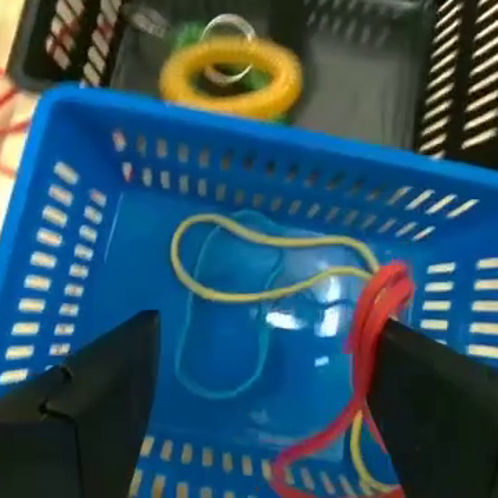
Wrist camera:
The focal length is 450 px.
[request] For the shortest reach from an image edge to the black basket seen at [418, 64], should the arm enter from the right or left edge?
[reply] right
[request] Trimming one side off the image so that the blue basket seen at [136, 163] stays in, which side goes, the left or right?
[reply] right
